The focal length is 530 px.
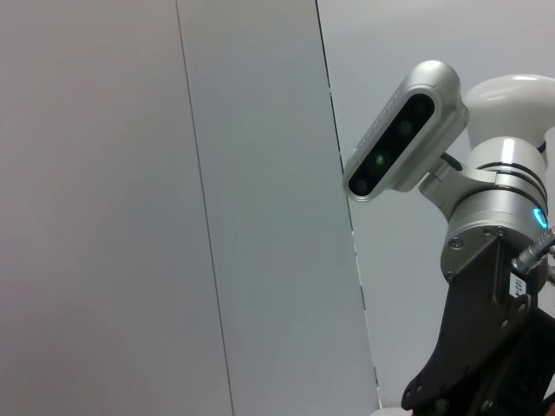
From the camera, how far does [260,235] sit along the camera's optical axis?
704mm

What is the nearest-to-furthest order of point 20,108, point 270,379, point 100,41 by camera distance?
point 20,108 < point 100,41 < point 270,379

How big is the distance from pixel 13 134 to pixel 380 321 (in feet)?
2.208

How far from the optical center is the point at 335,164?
2.994 feet

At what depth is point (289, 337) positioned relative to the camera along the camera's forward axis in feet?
2.389

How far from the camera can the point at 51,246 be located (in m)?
0.451

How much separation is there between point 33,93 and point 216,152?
239 mm

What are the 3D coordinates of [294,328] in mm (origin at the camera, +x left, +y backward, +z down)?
(-32, -741, 166)

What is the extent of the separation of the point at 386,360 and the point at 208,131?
52.1 cm

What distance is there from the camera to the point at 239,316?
64.5 centimetres

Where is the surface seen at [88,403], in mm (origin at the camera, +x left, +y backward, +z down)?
(158, -460, 167)

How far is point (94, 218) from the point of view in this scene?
1.607ft

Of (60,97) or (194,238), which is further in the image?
(194,238)

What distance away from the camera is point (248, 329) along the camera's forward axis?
65.7cm

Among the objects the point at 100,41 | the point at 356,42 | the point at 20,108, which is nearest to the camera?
the point at 20,108

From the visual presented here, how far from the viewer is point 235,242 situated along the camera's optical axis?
65.8cm

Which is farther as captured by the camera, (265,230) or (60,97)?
(265,230)

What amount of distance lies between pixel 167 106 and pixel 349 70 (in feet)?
1.395

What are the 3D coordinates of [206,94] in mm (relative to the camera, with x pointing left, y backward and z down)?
(80, -651, -144)

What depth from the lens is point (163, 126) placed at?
580mm

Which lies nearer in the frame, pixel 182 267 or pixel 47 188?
pixel 47 188

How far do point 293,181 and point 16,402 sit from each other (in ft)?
1.593

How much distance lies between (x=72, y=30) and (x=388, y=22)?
549 millimetres
